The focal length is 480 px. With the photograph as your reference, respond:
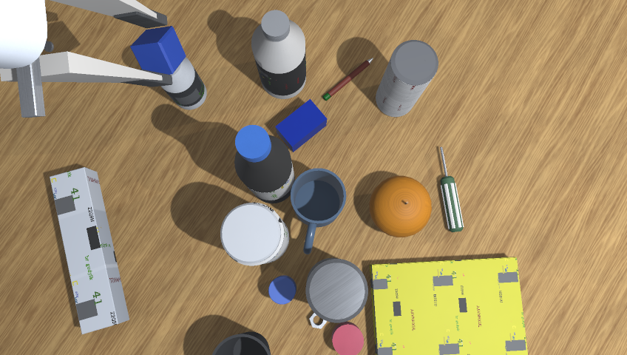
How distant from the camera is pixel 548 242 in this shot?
635 mm

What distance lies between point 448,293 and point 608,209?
25.1 cm

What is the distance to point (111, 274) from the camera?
1.964ft

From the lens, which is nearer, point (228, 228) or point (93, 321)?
point (228, 228)

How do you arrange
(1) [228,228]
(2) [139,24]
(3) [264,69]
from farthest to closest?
(3) [264,69] > (1) [228,228] > (2) [139,24]

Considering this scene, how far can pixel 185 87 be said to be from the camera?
23.11 inches

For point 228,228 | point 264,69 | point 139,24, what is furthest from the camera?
point 264,69

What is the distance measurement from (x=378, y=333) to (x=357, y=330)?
0.03m

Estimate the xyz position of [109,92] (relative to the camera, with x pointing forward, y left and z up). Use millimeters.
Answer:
(663, 280, 118)

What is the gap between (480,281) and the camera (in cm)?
60.0

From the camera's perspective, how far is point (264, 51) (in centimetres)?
54.1

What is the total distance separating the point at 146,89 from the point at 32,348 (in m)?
0.36

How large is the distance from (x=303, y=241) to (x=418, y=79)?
253mm

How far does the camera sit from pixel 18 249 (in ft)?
2.06

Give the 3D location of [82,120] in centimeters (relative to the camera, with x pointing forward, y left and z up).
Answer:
(65.7, 31.5, 7.8)

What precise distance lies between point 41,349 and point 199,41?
0.45m

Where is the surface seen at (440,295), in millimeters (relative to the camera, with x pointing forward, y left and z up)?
(597, -157, -146)

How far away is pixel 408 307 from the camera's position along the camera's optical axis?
59.5 cm

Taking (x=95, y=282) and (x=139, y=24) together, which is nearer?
(x=139, y=24)

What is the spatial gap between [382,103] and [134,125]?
336mm

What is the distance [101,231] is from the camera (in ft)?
1.99

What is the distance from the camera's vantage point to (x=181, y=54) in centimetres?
34.7
